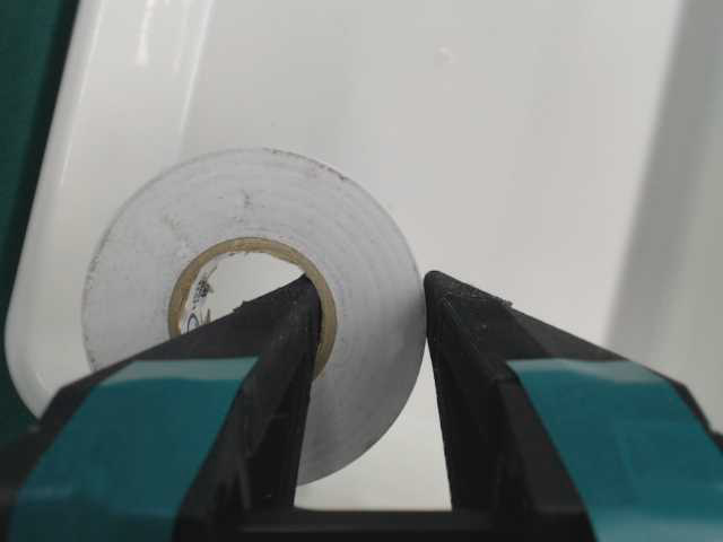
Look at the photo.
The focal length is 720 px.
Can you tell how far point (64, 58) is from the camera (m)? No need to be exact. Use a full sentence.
Point (64, 58) appears at a camera distance of 0.26 m.

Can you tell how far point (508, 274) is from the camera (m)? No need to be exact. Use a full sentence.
Point (508, 274) appears at a camera distance of 0.24 m.

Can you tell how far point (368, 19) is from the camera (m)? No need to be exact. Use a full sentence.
Point (368, 19) appears at a camera distance of 0.25 m.

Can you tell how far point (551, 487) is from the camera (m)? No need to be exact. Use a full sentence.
Point (551, 487) appears at a camera distance of 0.07 m.

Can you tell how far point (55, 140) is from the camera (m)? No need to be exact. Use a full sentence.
Point (55, 140) appears at a camera distance of 0.21 m.

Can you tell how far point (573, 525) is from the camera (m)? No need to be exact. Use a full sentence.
Point (573, 525) appears at a camera distance of 0.07 m.

